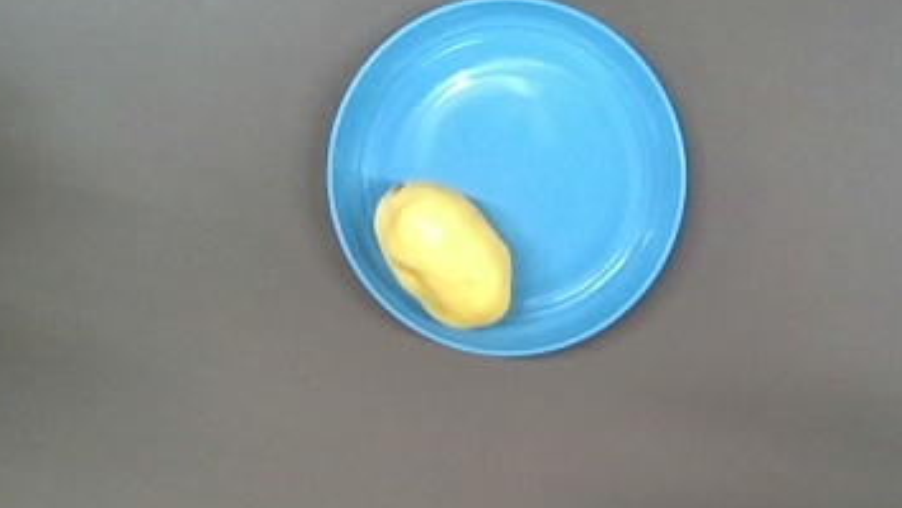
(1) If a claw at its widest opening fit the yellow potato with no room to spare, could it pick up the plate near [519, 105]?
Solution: no
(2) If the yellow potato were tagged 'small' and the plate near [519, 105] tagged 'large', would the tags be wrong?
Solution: no
